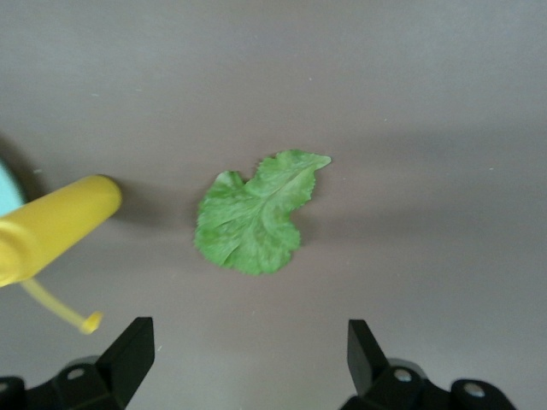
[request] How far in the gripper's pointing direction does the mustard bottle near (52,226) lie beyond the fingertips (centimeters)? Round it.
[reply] 9 centimeters ahead.
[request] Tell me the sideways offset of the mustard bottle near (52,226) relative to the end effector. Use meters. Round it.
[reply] Just about 0.16 meters to the left.
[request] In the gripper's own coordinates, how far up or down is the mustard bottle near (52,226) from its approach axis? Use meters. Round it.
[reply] You'd move 0.03 meters up.
